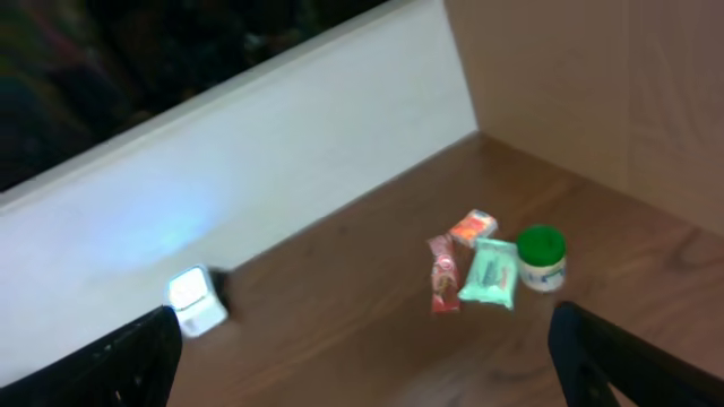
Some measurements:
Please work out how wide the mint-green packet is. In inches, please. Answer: 2.8 inches.
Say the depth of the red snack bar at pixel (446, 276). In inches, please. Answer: 25.1 inches.
